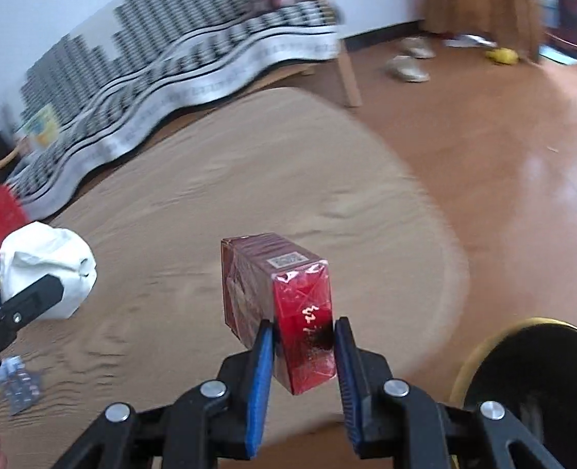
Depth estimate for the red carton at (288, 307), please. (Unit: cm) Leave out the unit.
11.4

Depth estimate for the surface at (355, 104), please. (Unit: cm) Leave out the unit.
123.0

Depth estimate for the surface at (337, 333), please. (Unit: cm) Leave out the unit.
11.0

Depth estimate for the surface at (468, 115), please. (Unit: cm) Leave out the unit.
98.0

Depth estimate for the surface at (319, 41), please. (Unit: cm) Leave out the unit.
95.4

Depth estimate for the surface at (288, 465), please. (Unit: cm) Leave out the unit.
50.7

